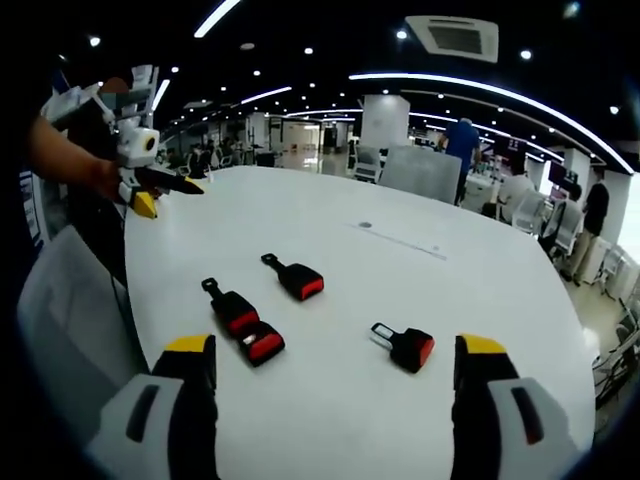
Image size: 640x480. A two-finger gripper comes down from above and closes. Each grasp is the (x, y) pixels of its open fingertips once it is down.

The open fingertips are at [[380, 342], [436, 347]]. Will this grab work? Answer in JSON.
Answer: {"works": true}

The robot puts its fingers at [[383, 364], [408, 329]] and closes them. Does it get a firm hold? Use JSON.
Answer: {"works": true}

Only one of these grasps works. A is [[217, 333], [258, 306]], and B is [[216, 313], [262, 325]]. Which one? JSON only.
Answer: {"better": "A", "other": "too_narrow"}

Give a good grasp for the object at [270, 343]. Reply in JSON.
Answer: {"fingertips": [[223, 338], [264, 314]]}

